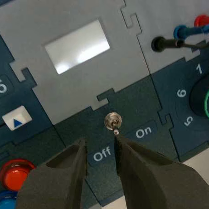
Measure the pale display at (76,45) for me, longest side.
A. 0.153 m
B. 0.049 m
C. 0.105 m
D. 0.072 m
B.
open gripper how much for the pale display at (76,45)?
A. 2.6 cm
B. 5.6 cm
A.
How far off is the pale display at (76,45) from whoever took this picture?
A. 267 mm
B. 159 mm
B.
